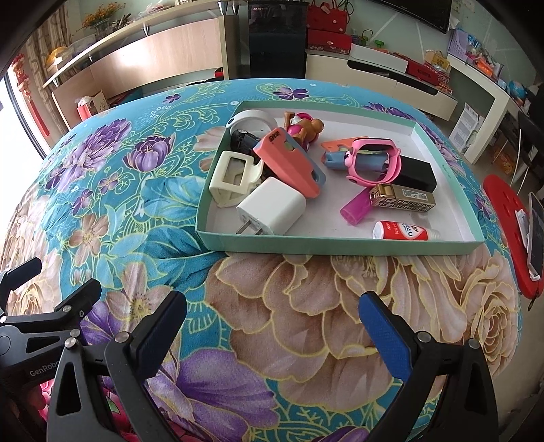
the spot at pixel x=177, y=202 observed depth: 0.200 m
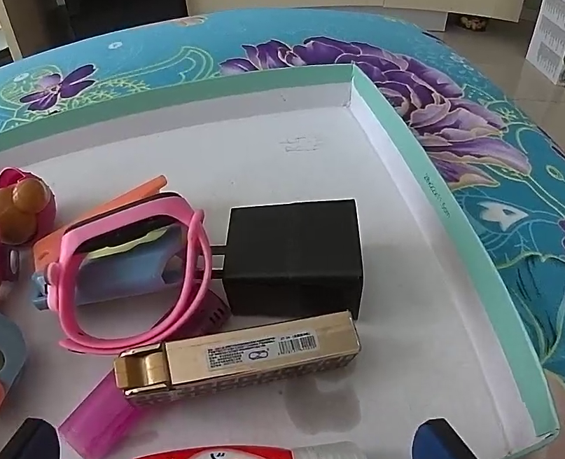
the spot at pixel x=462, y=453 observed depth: 0.085 m
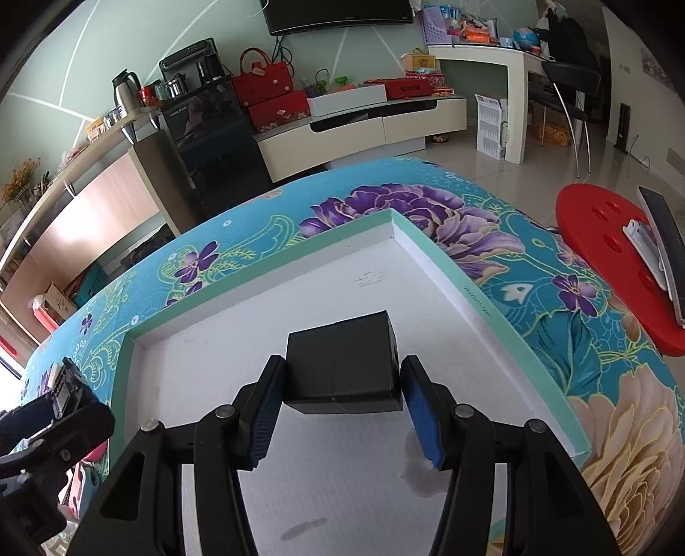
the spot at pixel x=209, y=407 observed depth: 0.162 m
